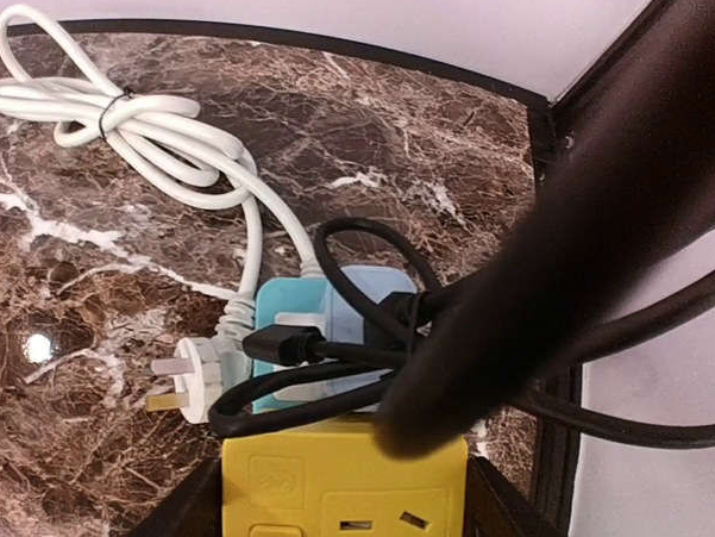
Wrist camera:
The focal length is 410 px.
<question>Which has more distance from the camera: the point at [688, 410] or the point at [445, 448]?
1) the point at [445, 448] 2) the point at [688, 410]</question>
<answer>2) the point at [688, 410]</answer>
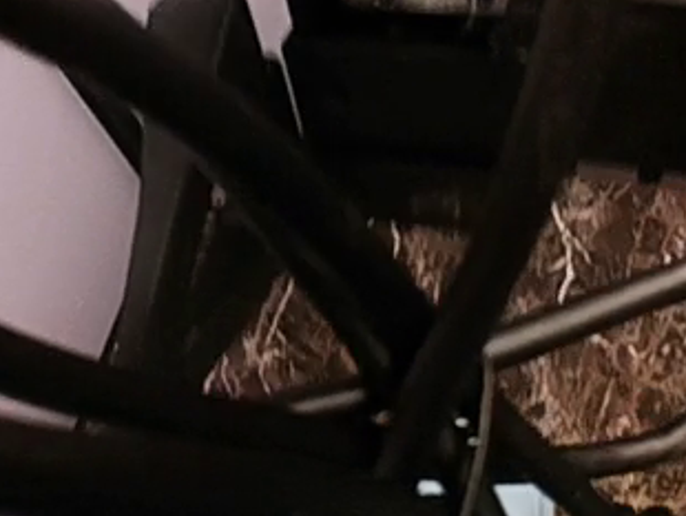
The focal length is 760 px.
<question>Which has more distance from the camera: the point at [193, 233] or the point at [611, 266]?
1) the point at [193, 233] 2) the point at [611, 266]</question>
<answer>2) the point at [611, 266]</answer>
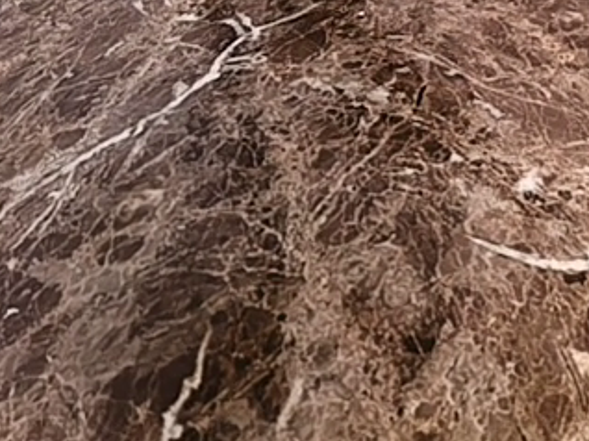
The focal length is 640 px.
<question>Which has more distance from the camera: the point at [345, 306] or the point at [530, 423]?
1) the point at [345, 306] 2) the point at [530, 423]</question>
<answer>1) the point at [345, 306]</answer>
